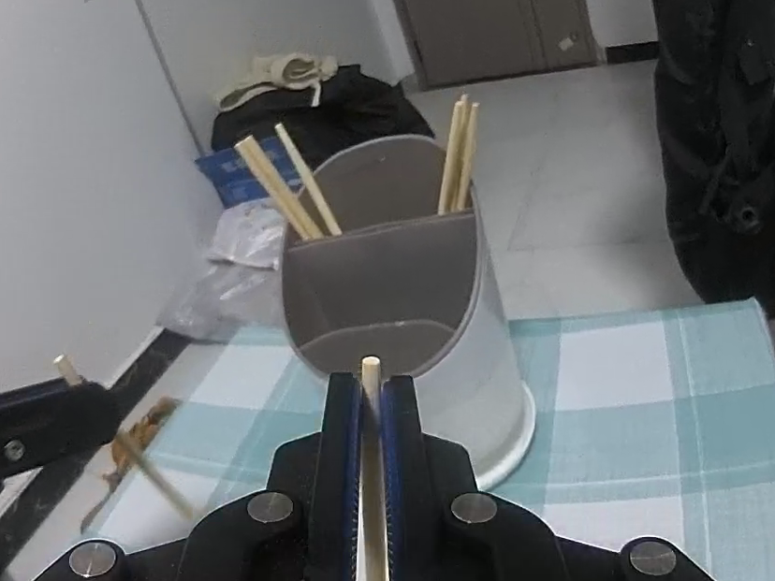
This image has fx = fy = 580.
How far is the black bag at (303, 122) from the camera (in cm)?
149.8
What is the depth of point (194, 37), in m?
1.472
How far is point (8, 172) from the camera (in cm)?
97.8
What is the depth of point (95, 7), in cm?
116.5
